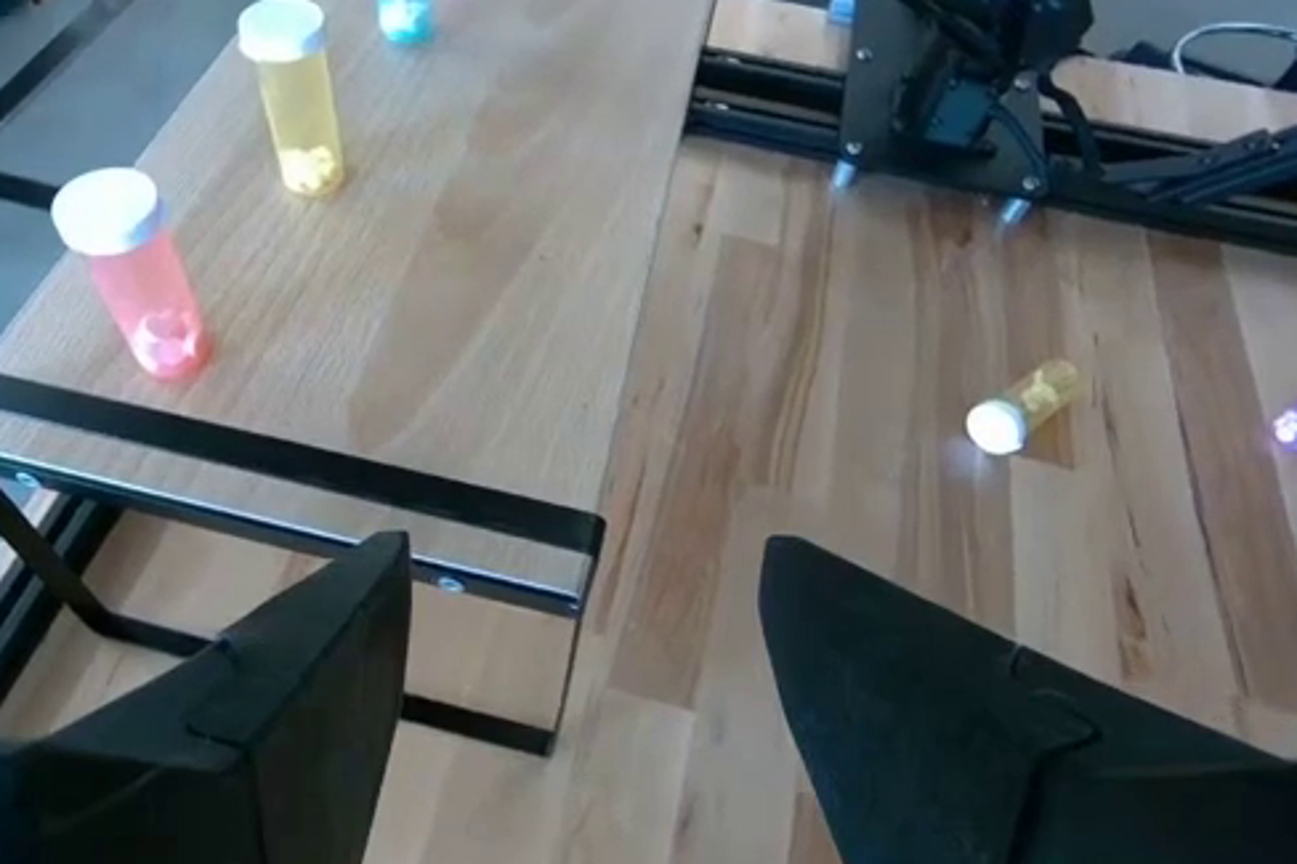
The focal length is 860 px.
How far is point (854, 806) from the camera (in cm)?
8.4
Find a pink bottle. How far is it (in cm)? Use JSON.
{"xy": [107, 208], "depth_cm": 22.1}
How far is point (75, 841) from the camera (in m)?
0.037
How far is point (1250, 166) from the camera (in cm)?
48.8
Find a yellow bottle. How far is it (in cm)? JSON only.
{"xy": [280, 25], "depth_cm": 27.2}
